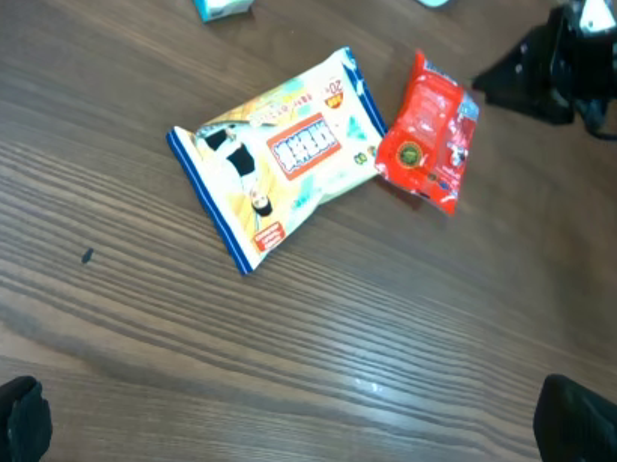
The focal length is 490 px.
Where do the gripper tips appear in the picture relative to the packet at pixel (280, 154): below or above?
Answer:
Below
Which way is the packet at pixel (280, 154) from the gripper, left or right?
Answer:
Left
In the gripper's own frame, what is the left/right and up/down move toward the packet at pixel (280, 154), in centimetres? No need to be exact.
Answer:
Left: 1 cm; down: 6 cm
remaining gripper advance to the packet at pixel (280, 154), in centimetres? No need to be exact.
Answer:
35 cm
